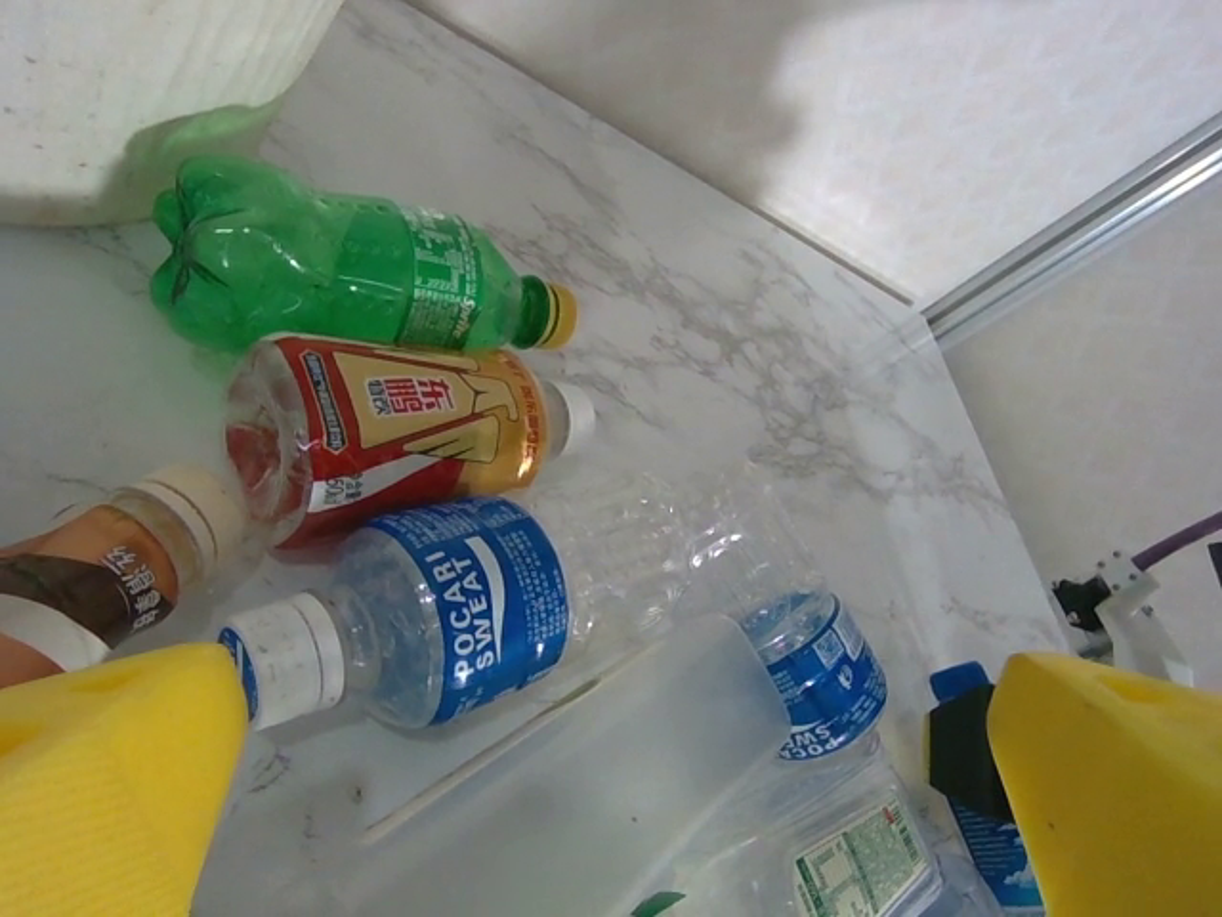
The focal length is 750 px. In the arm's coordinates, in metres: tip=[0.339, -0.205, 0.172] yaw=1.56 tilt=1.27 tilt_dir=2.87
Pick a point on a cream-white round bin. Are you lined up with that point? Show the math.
Cream-white round bin: at (117, 86)
Where the gripper would land, going straight down: (232, 856)
Offset right in the image ≈ -0.104 m
Offset up in the image ≈ 0.163 m
Image right, in the arm's axes = (cos(yaw), sin(yaw)) = (cos(1.56), sin(1.56)) = (0.011, 1.000)
Image up, in the arm's axes = (-sin(yaw), cos(yaw)) = (-1.000, 0.011)
Move = offset right * image right + offset up * image up = -0.104 * (0.011, 1.000) + 0.163 * (-1.000, 0.011) = (-0.164, -0.102) m
Goal = tip + move = (0.339, -0.205) + (-0.164, -0.102) = (0.175, -0.307) m
Length of the move = sqrt((-0.164)^2 + (-0.102)^2) = 0.193 m
Lined up (within 0.02 m)? 0.193 >= 0.02, so no
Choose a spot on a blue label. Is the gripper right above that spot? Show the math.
Blue label: at (485, 558)
Where the gripper would land, going straight down: (232, 856)
Offset right in the image ≈ 0.029 m
Offset up in the image ≈ 0.071 m
Image right, in the arm's axes = (cos(yaw), sin(yaw)) = (cos(1.56), sin(1.56)) = (0.011, 1.000)
Image up, in the arm's axes = (-sin(yaw), cos(yaw)) = (-1.000, 0.011)
Move = offset right * image right + offset up * image up = 0.029 * (0.011, 1.000) + 0.071 * (-1.000, 0.011) = (-0.071, 0.030) m
Goal = tip + move = (0.339, -0.205) + (-0.071, 0.030) = (0.268, -0.175) m
Length of the move = sqrt((-0.071)^2 + 0.030^2) = 0.077 m
Lined up (within 0.02 m)? 0.077 >= 0.02, so no
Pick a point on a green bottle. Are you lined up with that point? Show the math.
Green bottle: at (273, 256)
Where the gripper would land, going straight down: (232, 856)
Offset right in the image ≈ -0.052 m (measured in the arm's xy plane; from this camera angle, the point appears right of the landing spot)
Offset up in the image ≈ 0.150 m
Image right, in the arm's axes = (cos(yaw), sin(yaw)) = (cos(1.56), sin(1.56)) = (0.011, 1.000)
Image up, in the arm's axes = (-sin(yaw), cos(yaw)) = (-1.000, 0.011)
Move = offset right * image right + offset up * image up = -0.052 * (0.011, 1.000) + 0.150 * (-1.000, 0.011) = (-0.151, -0.050) m
Goal = tip + move = (0.339, -0.205) + (-0.151, -0.050) = (0.188, -0.255) m
Length of the move = sqrt((-0.151)^2 + (-0.050)^2) = 0.159 m
Lined up (within 0.02 m)? 0.159 >= 0.02, so no
